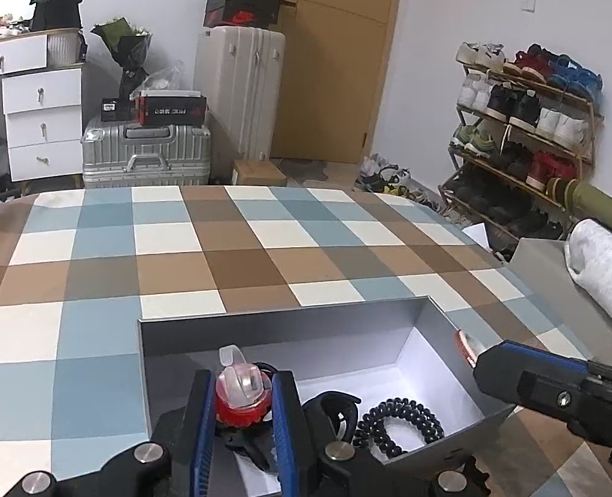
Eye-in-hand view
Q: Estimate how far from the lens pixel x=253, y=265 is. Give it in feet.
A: Close to 1.1 feet.
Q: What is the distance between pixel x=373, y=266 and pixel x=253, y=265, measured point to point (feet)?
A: It's about 0.4 feet.
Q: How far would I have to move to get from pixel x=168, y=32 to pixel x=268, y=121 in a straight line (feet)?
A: 2.4 feet
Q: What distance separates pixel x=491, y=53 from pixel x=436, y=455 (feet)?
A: Best guess: 5.5 feet.
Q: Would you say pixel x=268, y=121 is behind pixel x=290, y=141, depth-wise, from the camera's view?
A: no
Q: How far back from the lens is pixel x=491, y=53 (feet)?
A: Pixel x=491, y=53 sits about 4.2 feet away.
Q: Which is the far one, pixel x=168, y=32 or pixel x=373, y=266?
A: Pixel x=168, y=32, by depth.
